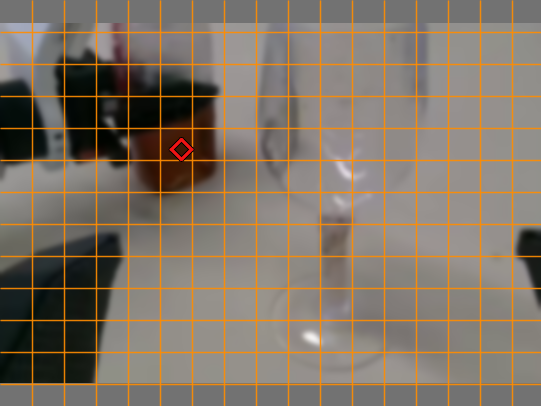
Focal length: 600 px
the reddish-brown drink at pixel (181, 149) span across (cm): 5.8
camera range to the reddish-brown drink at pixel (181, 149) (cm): 40.4
